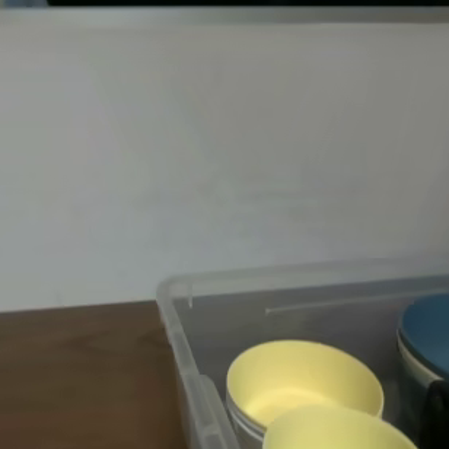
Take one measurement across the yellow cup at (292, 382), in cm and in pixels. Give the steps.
Physical span ~ 11.6 cm
Endpoints: (227, 391), (370, 373)
Span in pixels = sqrt((370 - 227)**2 + (391 - 373)**2) = 144 px
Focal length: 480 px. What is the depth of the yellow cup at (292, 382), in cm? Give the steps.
Distance from the camera = focal length * physical span / span in pixels = 480 * 11.6 / 144 = 38.7 cm
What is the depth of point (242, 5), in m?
0.63
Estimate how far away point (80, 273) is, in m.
0.65
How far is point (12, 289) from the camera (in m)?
0.64
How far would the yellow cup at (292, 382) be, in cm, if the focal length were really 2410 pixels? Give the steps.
Distance from the camera = focal length * physical span / span in pixels = 2410 * 11.6 / 144 = 194.1 cm
